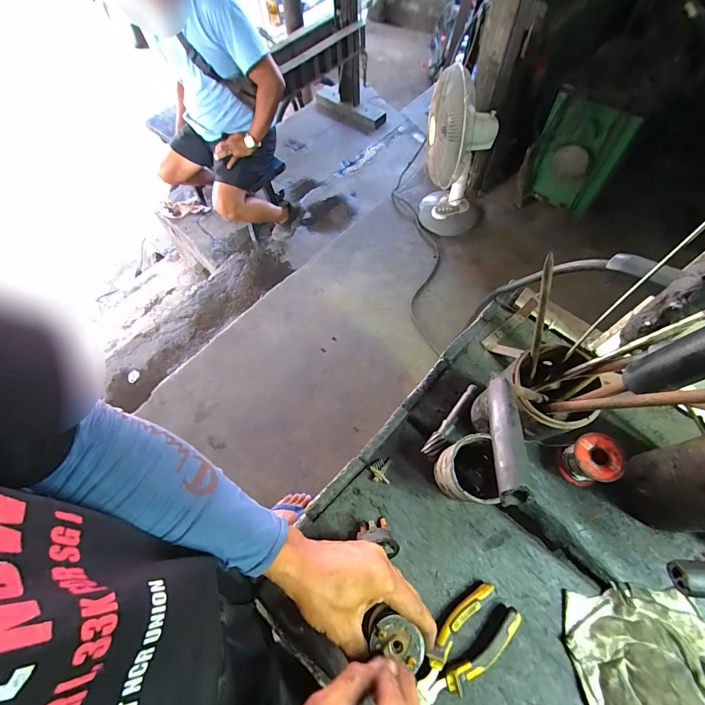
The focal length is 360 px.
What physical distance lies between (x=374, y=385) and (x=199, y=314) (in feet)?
3.54

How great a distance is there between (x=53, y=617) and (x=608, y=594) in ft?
1.67

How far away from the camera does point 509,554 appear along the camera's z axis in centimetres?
43.3

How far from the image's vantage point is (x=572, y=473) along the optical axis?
45.8 centimetres

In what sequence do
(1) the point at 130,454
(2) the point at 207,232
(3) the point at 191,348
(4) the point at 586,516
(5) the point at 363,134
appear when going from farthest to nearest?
1. (5) the point at 363,134
2. (2) the point at 207,232
3. (3) the point at 191,348
4. (4) the point at 586,516
5. (1) the point at 130,454

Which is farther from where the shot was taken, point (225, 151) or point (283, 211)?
point (283, 211)

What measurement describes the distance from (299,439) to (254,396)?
0.26 meters

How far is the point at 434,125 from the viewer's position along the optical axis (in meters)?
1.53

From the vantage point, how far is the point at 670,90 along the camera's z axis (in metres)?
1.28

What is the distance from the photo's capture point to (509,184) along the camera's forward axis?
74.63 inches

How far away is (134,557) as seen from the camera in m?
0.27

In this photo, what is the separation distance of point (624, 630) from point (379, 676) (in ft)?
0.92

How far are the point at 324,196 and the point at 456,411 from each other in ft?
6.94

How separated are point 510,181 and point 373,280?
3.036 ft

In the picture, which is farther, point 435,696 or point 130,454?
point 435,696

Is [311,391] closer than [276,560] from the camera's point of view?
No

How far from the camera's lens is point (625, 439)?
493 millimetres

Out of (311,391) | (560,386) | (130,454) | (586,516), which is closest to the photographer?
(130,454)

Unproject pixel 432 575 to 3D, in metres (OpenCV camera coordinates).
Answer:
(0.095, 0.263, 0.429)

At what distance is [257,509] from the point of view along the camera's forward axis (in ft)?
1.17

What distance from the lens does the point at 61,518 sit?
22.9 centimetres

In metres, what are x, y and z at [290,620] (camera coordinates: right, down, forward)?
(-0.070, 0.301, 0.409)

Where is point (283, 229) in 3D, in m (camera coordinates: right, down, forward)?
(-0.398, -0.705, 2.085)
